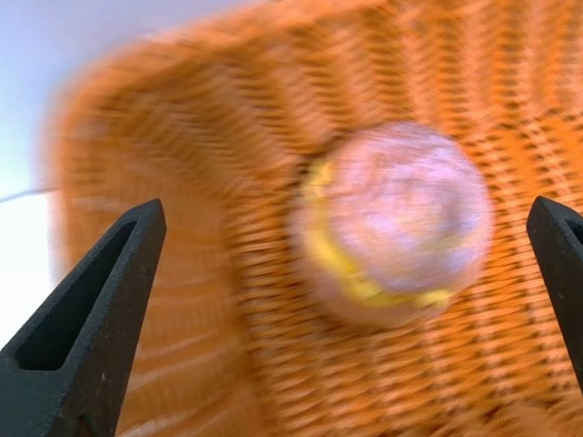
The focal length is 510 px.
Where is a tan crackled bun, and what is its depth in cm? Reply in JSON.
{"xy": [392, 219], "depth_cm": 16.9}
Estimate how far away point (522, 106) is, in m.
0.224
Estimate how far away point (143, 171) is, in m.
0.194
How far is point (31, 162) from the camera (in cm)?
24.8
